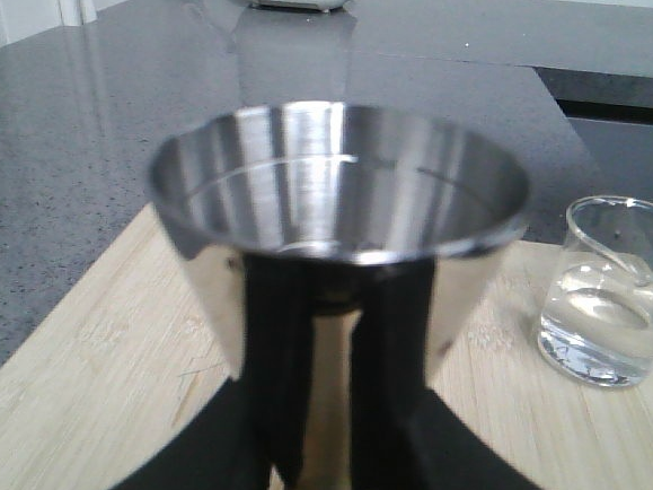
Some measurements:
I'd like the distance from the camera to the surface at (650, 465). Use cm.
About 19.4 cm.
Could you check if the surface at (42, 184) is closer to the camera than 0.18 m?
No
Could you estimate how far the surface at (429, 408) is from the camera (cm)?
I'd say 8.5 cm.
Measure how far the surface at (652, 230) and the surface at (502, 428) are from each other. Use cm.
Estimated: 9.6 cm.
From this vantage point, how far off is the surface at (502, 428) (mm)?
203 mm from the camera.
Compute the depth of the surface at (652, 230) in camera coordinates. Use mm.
218 mm, roughly.
